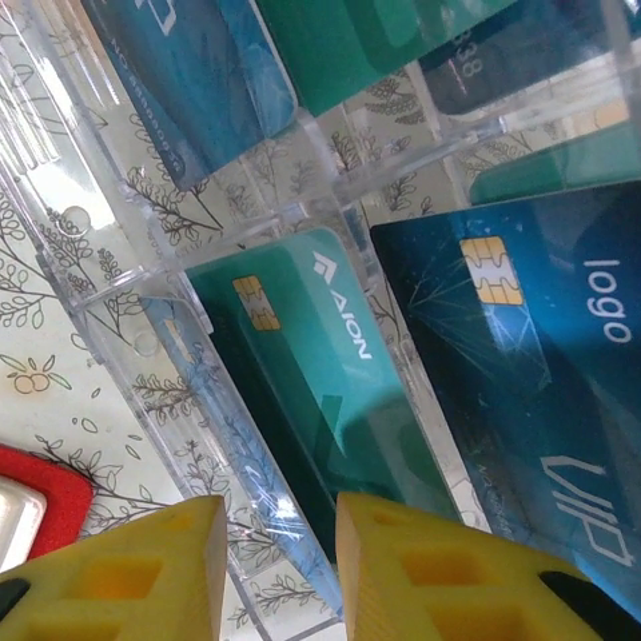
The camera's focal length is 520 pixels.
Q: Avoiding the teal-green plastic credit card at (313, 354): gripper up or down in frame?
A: Down.
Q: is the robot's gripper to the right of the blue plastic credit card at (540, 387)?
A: No.
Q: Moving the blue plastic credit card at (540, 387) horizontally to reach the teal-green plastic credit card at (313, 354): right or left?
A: Left.
